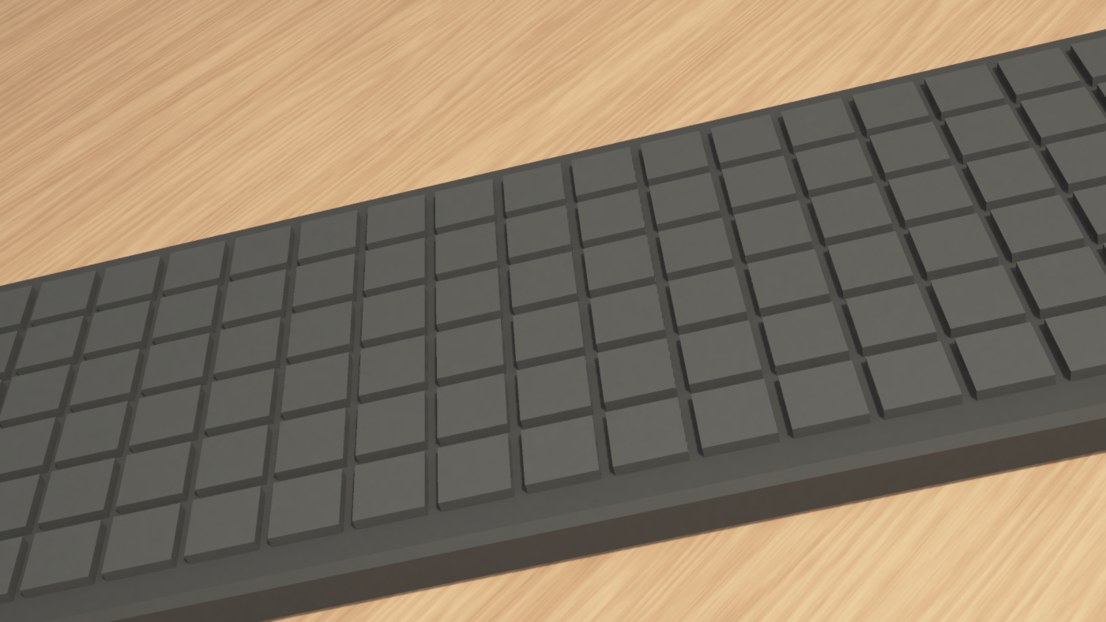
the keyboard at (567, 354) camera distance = 0.32 m
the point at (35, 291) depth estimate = 0.39 m
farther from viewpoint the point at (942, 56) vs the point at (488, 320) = the point at (942, 56)
